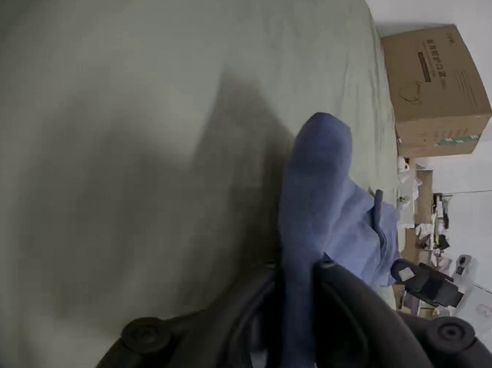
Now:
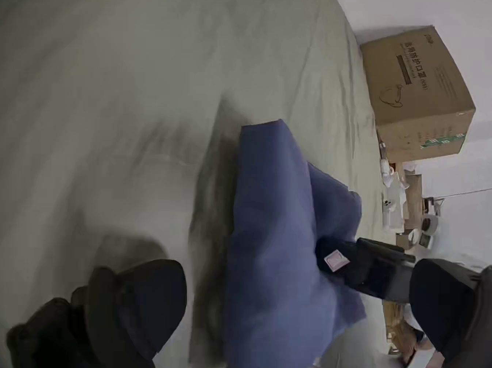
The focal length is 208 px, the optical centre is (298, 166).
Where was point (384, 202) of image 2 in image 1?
[399, 199]
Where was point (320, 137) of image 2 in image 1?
[358, 143]
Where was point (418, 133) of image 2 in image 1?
[434, 131]
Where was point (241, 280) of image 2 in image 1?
moved
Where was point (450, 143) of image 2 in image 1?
[464, 143]
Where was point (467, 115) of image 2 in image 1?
[483, 118]
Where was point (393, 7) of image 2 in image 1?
[416, 4]
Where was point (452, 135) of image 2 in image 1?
[467, 136]
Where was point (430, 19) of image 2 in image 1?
[452, 17]
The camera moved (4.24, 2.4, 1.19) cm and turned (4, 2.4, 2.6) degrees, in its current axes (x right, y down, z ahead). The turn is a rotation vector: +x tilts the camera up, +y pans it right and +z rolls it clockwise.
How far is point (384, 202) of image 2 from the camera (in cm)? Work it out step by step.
Same point in image 1: (399, 199)
Lens distortion: too large to triangulate
Estimated depth ≈ 79.8 cm
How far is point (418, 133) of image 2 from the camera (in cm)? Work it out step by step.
Same point in image 1: (434, 131)
Lens distortion: too large to triangulate
Estimated depth ≈ 91.0 cm
